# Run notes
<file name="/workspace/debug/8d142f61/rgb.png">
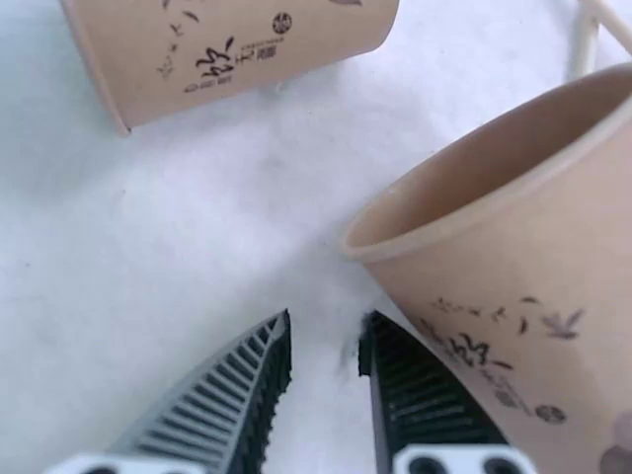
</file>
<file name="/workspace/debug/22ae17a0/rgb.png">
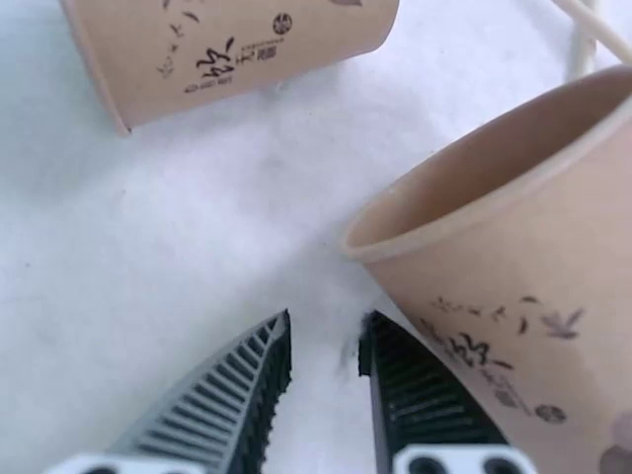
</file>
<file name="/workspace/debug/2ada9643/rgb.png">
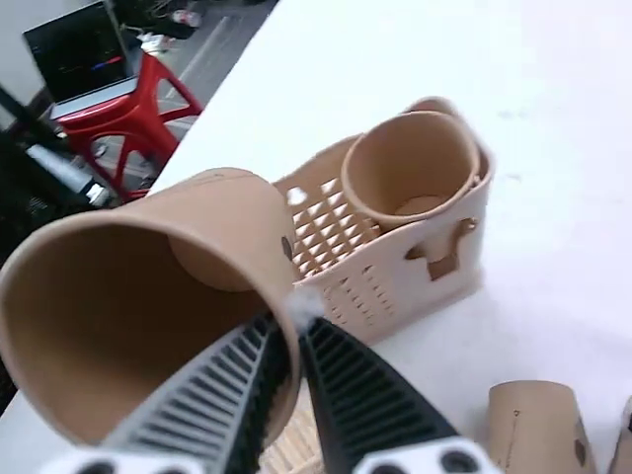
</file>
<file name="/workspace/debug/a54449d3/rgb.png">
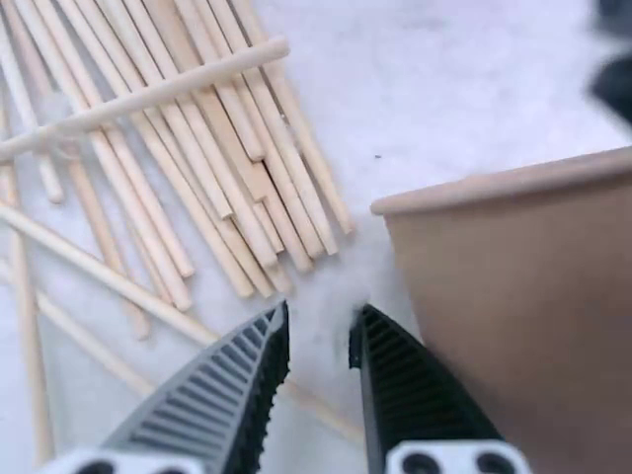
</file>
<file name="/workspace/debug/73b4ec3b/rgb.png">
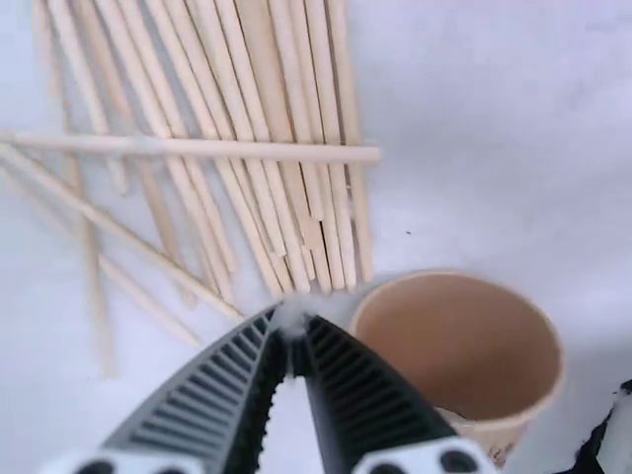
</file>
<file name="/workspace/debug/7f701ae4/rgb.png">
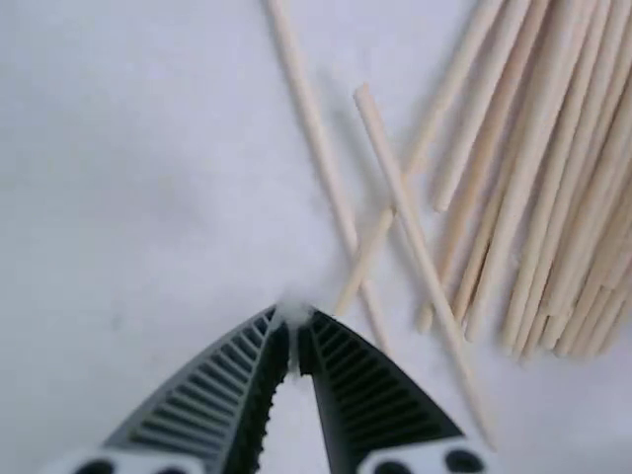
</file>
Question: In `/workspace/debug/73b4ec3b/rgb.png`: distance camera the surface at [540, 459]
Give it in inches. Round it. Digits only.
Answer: 10

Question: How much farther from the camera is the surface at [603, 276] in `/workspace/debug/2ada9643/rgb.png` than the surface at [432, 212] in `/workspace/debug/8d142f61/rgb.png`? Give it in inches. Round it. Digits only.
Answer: 8

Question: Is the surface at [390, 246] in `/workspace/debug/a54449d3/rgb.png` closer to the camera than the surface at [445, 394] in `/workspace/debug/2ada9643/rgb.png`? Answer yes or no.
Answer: yes

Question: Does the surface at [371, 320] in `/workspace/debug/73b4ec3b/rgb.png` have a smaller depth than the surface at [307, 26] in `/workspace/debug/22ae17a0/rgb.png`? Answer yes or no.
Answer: no

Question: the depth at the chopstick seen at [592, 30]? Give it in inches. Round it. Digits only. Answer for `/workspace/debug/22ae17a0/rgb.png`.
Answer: 7

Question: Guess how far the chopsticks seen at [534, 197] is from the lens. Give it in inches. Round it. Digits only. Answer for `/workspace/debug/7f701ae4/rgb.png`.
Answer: 6

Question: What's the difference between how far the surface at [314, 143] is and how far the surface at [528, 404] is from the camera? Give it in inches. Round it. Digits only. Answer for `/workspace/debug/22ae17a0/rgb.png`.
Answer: 3

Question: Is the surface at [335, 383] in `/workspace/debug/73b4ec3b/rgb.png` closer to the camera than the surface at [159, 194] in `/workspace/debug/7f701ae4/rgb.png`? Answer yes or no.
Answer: yes

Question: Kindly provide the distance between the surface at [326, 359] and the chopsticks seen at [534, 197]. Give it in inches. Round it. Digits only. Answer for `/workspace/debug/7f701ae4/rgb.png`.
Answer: 4

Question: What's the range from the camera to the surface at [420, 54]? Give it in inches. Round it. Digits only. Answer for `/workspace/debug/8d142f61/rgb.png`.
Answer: 7

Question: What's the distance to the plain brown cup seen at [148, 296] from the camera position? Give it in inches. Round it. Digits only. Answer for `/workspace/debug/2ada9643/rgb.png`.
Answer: 7

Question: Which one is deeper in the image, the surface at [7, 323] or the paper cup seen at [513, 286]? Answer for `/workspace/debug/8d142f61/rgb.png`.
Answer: surface at [7, 323]

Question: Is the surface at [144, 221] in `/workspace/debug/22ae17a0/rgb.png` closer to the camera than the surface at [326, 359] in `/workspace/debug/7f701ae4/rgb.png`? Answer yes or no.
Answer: no

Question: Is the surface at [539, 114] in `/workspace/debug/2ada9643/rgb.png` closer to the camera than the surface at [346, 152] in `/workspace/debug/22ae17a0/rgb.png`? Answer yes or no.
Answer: no

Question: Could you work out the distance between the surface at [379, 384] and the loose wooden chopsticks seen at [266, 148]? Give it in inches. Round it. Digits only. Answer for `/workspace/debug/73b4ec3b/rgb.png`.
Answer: 4

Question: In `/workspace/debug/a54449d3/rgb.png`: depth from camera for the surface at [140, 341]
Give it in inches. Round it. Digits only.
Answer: 6

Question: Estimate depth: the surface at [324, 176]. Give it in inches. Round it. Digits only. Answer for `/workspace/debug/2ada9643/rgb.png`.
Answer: 11

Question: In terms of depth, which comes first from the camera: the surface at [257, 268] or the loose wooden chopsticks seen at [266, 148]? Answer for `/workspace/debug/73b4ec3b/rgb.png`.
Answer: loose wooden chopsticks seen at [266, 148]

